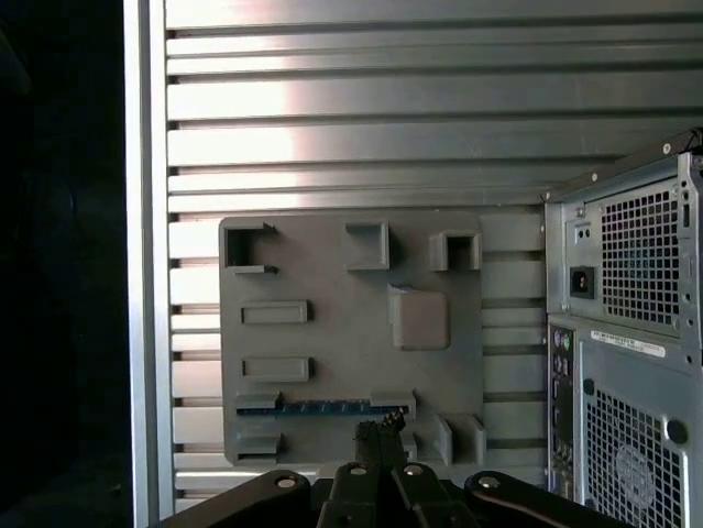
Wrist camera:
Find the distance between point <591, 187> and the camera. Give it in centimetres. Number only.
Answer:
28.9
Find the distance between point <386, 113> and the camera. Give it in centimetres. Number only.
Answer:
37.2
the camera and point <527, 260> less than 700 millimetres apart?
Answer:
Yes.
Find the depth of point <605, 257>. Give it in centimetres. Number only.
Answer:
30.2
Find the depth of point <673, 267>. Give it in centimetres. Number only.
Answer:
22.8
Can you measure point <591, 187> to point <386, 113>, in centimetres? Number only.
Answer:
17.2
